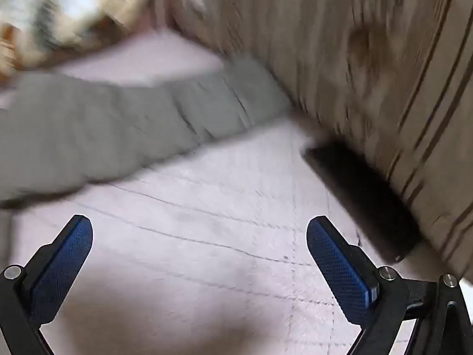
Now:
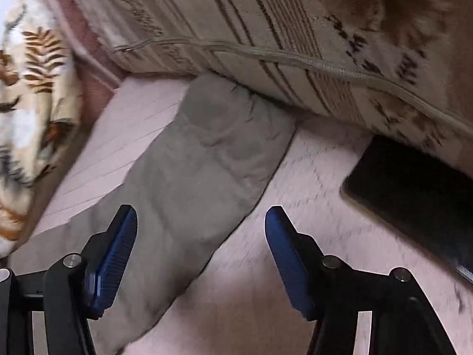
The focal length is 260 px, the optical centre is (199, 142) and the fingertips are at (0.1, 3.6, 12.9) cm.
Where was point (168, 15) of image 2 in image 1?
[261, 11]
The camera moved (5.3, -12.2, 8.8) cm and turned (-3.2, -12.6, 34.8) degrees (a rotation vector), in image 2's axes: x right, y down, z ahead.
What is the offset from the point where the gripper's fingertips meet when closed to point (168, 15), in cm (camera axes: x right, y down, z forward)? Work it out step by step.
In image 1: (261, 11)
Lens distortion: too large to triangulate
Depth ≈ 20.6 cm
Right of the camera ≈ -2.8 cm
Down from the camera ≈ -11.1 cm
Offset = (right, down, depth) − fingertips = (-2.8, -11.1, 20.6) − (0.1, 3.6, 12.9) = (-2.9, -14.7, 7.7) cm
Between the fingers? no
